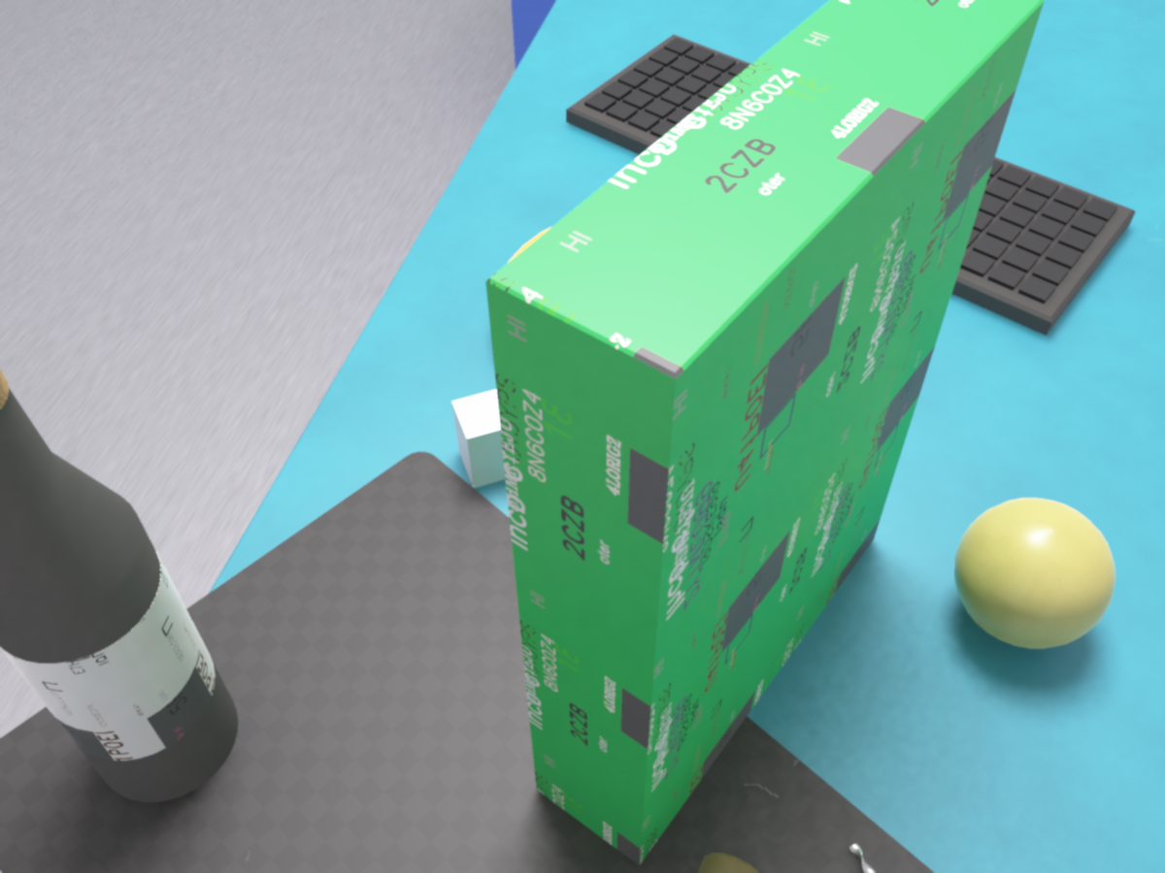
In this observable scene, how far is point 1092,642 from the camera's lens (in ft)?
1.677

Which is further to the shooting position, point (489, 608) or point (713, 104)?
point (489, 608)

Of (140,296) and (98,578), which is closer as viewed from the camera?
(98,578)

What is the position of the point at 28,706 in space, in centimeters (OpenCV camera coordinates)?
(-69.9, 34.1, 140.3)

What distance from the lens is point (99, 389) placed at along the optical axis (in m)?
1.769

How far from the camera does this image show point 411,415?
1.998 ft

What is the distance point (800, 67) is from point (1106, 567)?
27.6 centimetres

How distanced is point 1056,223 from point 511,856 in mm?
501

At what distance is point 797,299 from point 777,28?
0.674m

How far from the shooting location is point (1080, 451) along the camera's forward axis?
0.587m

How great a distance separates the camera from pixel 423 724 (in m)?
0.488

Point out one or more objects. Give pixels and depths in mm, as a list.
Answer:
- box (731, 384): 266 mm

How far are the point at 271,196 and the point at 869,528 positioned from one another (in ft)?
5.917

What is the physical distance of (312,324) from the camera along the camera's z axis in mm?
1864

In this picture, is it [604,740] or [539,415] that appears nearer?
[539,415]

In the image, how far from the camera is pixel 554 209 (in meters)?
0.729

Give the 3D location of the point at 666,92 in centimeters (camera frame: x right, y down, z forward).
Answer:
(6.0, -24.4, 78.8)

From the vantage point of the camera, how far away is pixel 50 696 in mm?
400
